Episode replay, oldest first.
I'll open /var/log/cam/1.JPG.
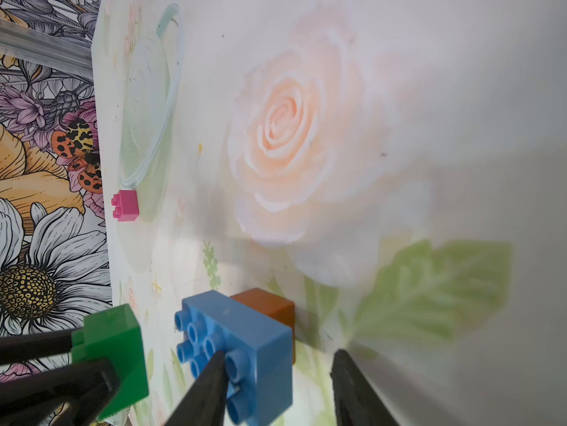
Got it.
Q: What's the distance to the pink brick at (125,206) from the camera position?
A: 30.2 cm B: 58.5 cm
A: A
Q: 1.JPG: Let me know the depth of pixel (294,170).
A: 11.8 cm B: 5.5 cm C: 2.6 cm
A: A
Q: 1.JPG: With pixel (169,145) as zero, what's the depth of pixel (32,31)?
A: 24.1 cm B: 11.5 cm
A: A
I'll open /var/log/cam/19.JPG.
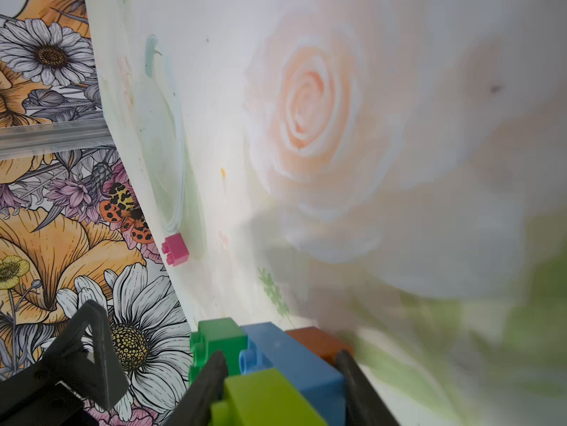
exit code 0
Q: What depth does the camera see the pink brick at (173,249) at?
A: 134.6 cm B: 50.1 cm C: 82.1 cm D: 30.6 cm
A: D
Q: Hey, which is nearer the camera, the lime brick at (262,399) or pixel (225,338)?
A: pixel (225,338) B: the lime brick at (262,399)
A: B
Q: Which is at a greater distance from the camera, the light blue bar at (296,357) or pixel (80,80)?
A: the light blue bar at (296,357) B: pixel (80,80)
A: B
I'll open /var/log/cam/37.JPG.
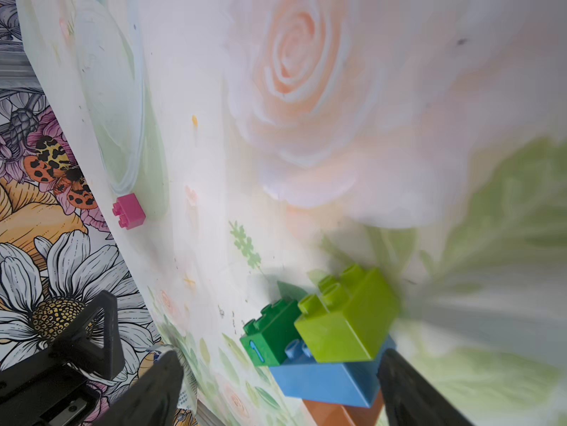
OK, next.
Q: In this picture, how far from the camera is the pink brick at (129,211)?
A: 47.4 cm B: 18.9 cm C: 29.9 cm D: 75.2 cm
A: C
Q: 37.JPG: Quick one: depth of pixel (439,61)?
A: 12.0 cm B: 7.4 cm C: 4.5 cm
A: B
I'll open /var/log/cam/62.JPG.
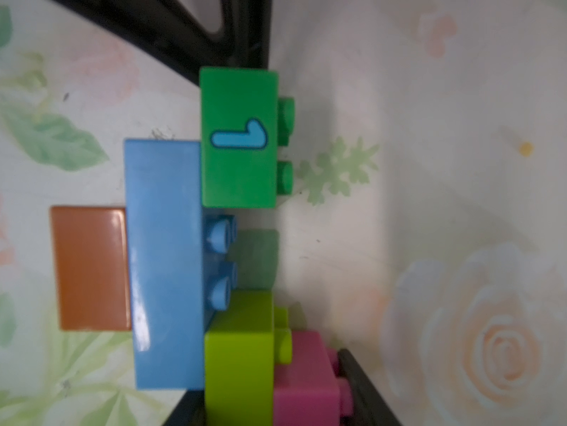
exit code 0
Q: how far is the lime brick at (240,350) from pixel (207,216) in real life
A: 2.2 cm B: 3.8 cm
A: B
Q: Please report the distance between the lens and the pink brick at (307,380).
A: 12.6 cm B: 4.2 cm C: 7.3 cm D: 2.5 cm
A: C
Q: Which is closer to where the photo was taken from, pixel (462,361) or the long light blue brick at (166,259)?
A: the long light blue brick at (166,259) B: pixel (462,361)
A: A
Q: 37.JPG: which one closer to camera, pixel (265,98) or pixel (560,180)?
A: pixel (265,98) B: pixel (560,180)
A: B
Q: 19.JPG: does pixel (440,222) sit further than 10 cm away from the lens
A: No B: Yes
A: A
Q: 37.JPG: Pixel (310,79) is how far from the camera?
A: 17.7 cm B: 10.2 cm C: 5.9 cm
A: B
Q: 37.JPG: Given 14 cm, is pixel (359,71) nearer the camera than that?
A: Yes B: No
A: A
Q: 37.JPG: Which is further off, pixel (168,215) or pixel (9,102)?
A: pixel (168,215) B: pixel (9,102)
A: B
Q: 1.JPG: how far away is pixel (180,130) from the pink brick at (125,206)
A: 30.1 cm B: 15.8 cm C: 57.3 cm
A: B
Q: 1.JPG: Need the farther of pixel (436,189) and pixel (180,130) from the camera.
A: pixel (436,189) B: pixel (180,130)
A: B
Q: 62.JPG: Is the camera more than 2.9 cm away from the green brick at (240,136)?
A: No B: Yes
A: B
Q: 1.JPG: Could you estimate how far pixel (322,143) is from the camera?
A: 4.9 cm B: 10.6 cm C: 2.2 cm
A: B
